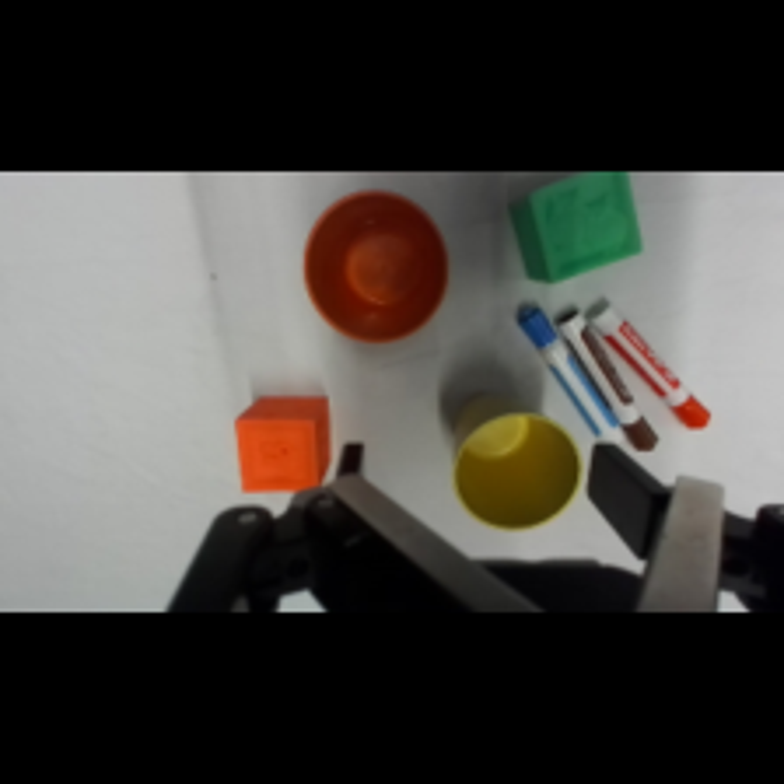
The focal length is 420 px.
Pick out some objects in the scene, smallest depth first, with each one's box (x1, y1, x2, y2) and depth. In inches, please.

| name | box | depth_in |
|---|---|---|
| green cube | [511, 172, 644, 284] | 9.9 |
| orange cube | [234, 399, 329, 494] | 11.6 |
| red marker | [592, 304, 710, 430] | 11.8 |
| brown marker | [560, 312, 658, 452] | 12.0 |
| orange bowl | [304, 192, 448, 343] | 12.1 |
| blue marker | [518, 308, 623, 441] | 12.6 |
| yellow cup | [455, 396, 584, 532] | 12.8 |

